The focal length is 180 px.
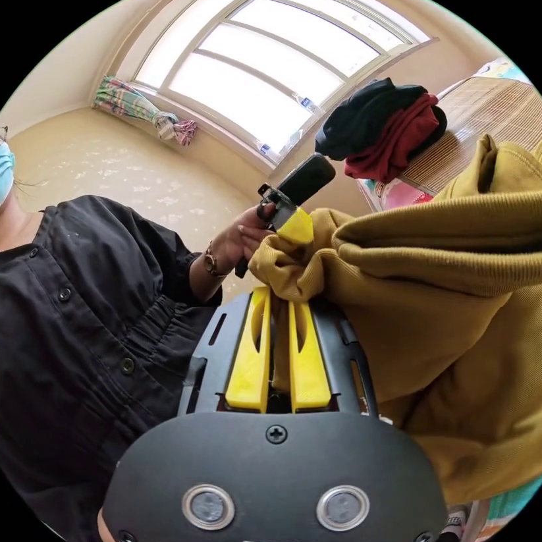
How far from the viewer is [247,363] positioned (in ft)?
0.223

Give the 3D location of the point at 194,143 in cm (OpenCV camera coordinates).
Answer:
(-66.4, -112.2, 133.8)

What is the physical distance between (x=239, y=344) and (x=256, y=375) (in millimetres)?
18

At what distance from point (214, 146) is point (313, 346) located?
5.682 feet

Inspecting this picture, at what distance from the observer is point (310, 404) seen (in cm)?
5.2

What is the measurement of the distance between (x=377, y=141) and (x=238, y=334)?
60.3 cm

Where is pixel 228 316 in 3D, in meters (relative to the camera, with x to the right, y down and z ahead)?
(-0.022, 0.023, 0.092)

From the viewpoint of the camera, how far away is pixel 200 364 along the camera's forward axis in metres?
0.067

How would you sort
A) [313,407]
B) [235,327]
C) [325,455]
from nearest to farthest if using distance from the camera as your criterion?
[325,455] → [313,407] → [235,327]

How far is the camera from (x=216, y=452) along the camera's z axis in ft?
0.109

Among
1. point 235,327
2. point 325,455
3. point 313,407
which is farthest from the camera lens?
point 235,327

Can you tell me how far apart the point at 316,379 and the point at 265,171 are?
1.593 metres

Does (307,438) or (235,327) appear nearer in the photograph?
(307,438)

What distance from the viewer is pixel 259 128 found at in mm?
1316

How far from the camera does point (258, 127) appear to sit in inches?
51.47

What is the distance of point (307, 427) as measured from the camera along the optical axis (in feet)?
0.130

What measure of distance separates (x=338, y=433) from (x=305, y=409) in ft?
0.056

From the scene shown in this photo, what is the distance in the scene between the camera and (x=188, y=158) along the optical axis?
4.634ft

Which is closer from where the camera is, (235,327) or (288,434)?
(288,434)

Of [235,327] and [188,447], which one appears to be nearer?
[188,447]

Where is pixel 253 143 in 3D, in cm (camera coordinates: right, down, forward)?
(-14.8, -107.0, 135.9)

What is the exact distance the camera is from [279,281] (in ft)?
0.335

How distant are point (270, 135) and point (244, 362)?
1762 mm
